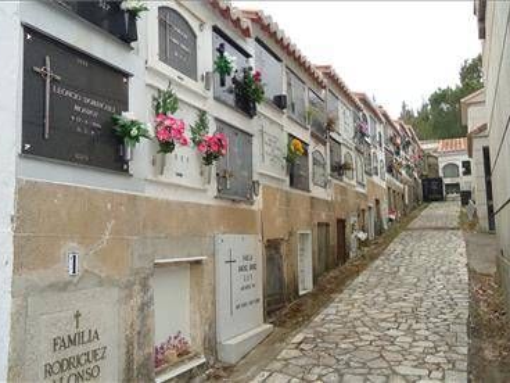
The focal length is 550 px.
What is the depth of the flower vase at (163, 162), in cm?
630.7
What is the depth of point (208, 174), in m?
7.48
